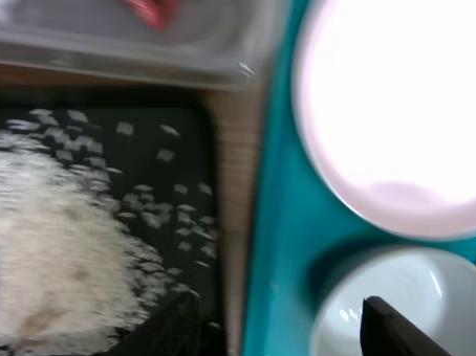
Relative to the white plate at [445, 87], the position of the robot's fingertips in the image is lower.
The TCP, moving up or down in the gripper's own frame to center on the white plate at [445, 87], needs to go 1.4 inches up.
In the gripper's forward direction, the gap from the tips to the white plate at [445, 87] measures 6.1 inches.
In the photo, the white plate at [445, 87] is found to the right of the gripper.
